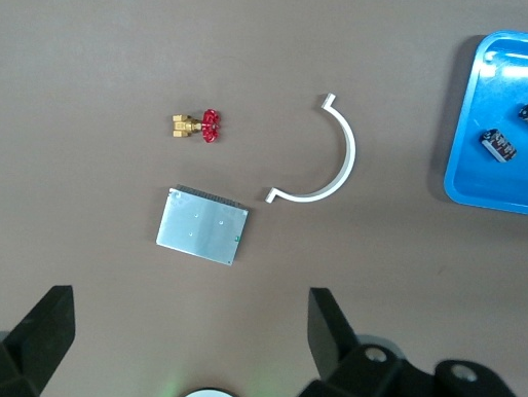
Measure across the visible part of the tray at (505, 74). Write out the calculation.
Real size ≈ 26.3 cm
Opposite edges: (492, 34), (492, 208)
Apparent size = 208 - 34 = 174 px
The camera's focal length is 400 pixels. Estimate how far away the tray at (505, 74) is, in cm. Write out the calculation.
Depth = focal length × real size / apparent size = 400 × 26.3 / 174 = 60.5 cm
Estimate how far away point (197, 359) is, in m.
0.72
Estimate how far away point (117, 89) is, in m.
0.66
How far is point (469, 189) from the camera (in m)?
0.64
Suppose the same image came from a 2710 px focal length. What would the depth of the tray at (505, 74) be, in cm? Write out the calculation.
Depth = focal length × real size / apparent size = 2710 × 26.3 / 174 = 409.6 cm
